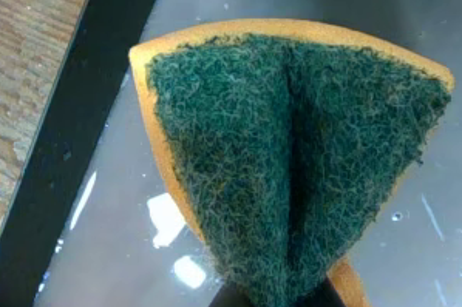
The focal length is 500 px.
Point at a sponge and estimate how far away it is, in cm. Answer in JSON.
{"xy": [292, 105], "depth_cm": 8.2}
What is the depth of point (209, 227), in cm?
7.7
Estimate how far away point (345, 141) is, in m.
0.079
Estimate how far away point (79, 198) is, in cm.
20.2
